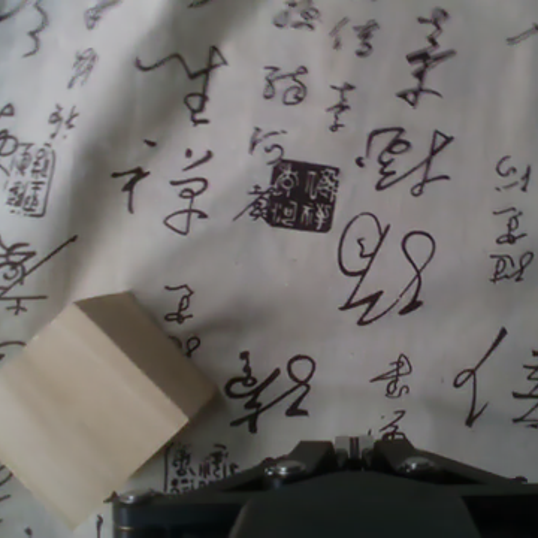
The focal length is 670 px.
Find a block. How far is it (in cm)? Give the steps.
Location: (82, 405)
Edge pixels: (30, 343), (145, 461)
Span in pixels = √((145 − 30)² + (461 − 343)²) = 165 px
Real span ≈ 5.9 cm
Distance from the camera = focal length × real span / span in pixels = 670 × 5.9 / 165 = 24.0 cm
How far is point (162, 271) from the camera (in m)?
0.299
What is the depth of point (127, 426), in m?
0.244
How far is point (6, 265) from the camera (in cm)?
29.4
